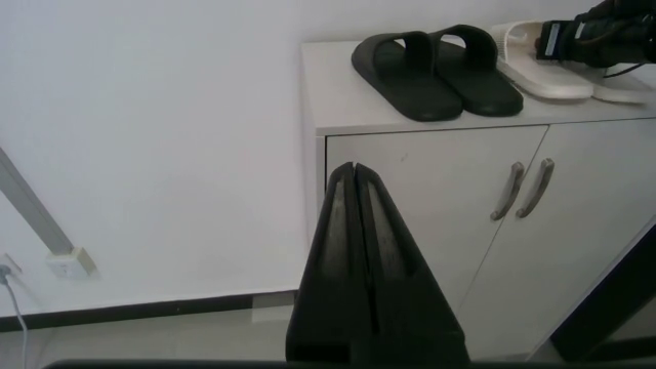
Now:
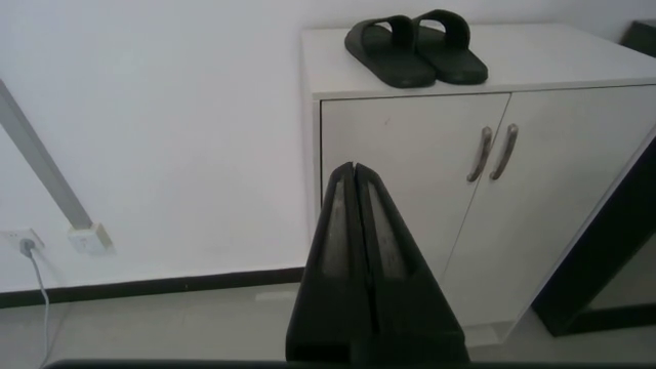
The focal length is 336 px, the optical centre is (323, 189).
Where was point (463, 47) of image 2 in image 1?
[491, 67]
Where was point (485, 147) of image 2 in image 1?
[516, 182]
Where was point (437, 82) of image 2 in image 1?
[463, 114]
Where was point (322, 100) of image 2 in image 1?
[328, 136]
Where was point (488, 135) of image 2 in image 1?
[519, 170]
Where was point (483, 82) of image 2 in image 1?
[517, 113]
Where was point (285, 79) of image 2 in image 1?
[283, 95]
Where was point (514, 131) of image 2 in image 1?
[549, 166]
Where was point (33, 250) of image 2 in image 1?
[8, 276]
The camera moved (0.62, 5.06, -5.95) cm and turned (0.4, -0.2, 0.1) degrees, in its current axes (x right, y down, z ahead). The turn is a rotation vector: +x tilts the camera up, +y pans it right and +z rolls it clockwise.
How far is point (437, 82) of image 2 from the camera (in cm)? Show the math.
Match in image 1: (463, 114)
Lens distortion: small
Corrected for the turn = (463, 114) rotated by (-0.4, 0.2, -0.1) degrees = (464, 116)
Disparity in y = 116 - 82 = 34 px
Pixels from centre = 116 - 189 = -73 px
Depth = (focal length * move down - pixels from centre * move ahead) / disparity = (336 * 5.06 - (-73) * (-5.95)) / 34 = (1700.16 - 434.35) / 34 = 1265.81 / 34 = 37.2 cm
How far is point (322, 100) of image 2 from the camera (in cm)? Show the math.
Match in image 1: (328, 136)
Lens distortion: small
Corrected for the turn = (328, 136) rotated by (-0.4, 0.2, -0.1) degrees = (329, 138)
Disparity in y = 138 - 100 = 38 px
Pixels from centre = 138 - 189 = -51 px
Depth = (focal length * move down - pixels from centre * move ahead) / disparity = (336 * 5.06 - (-51) * (-5.95)) / 38 = (1700.16 - 303.45) / 38 = 1396.71 / 38 = 36.8 cm
